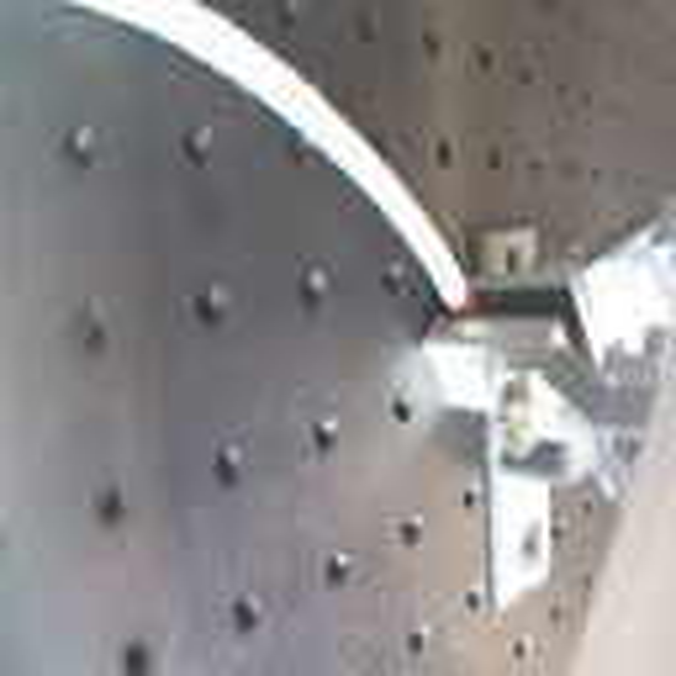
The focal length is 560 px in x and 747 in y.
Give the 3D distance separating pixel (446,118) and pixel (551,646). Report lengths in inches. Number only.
5.8
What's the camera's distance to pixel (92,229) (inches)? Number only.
3.7
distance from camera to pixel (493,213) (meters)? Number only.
0.165
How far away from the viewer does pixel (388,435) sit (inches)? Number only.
5.4
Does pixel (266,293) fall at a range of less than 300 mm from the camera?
Yes
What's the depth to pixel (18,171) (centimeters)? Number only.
8.6
